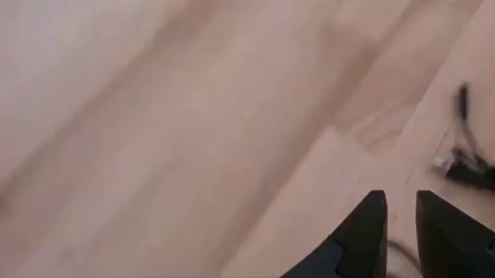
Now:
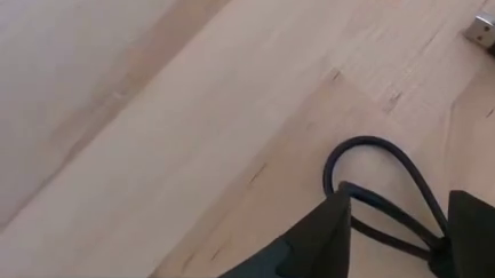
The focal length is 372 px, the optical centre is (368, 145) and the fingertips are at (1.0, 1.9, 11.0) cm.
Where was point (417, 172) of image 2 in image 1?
[413, 258]
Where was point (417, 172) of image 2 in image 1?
[413, 258]
